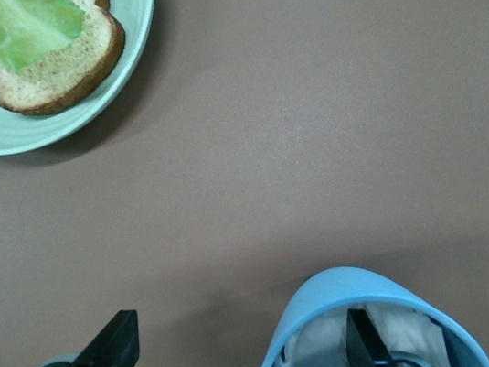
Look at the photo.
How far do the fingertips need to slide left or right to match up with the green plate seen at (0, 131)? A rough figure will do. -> 6in left
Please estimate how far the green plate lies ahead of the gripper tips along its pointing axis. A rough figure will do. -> 3in
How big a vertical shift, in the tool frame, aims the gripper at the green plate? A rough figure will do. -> 4in up
